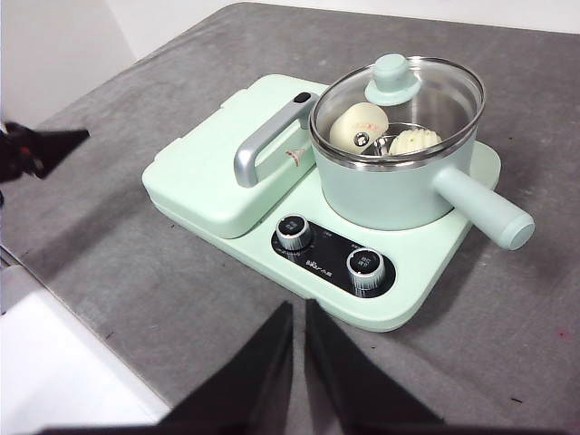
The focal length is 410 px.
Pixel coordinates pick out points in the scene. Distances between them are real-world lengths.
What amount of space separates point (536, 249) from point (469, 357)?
141mm

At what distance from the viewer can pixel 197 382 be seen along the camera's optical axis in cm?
39.4

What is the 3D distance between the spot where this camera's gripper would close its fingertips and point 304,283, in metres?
0.260

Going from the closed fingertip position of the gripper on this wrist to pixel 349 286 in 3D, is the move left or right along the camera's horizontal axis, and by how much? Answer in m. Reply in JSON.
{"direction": "right", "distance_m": 0.046}

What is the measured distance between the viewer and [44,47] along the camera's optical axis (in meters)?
1.338

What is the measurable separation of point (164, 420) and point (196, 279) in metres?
0.421

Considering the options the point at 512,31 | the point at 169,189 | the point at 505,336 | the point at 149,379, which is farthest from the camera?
the point at 512,31

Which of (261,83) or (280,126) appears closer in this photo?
(280,126)

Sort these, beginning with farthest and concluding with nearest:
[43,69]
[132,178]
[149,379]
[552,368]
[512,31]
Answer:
[43,69]
[512,31]
[132,178]
[149,379]
[552,368]

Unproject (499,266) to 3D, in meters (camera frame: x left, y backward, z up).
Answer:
(-0.204, -0.413, -0.051)

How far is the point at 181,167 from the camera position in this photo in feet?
1.580

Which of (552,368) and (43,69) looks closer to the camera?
(552,368)

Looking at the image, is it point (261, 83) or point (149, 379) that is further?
point (261, 83)

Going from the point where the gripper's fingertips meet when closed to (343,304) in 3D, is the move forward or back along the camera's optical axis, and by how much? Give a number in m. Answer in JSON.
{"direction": "forward", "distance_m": 0.234}

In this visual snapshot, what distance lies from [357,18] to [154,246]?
0.645 metres

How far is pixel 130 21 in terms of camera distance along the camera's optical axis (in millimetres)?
1443

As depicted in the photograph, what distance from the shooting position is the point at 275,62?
801mm

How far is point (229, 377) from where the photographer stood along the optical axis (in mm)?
80

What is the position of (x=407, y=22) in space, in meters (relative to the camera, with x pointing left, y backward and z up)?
(-0.216, -0.806, 0.381)

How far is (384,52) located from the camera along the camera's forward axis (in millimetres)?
745

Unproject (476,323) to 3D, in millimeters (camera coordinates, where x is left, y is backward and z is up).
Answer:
(-165, -379, -100)

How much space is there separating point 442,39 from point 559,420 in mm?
635

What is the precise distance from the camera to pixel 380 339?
38.6 cm

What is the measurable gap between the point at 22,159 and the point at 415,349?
0.449 metres

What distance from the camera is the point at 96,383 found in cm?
41.3

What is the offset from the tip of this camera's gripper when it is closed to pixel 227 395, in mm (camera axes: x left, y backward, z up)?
(14, 49, -3)
